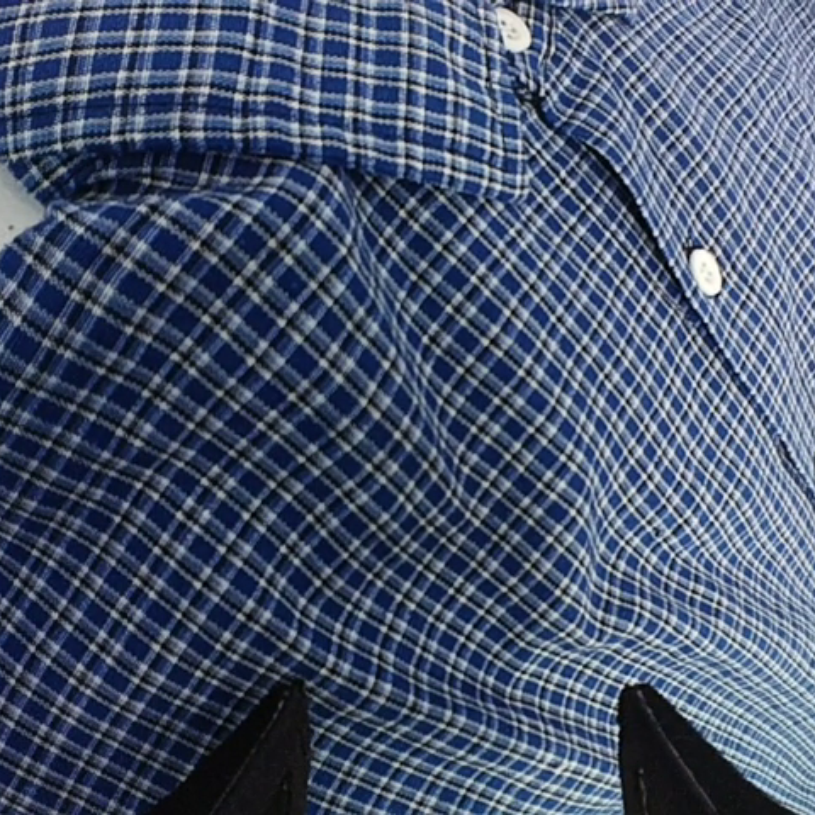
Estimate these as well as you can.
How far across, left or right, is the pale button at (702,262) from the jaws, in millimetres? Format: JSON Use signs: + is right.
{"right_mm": 68}

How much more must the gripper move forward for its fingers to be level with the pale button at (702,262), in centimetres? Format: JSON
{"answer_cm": 9.1}

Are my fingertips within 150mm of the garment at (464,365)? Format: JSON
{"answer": true}

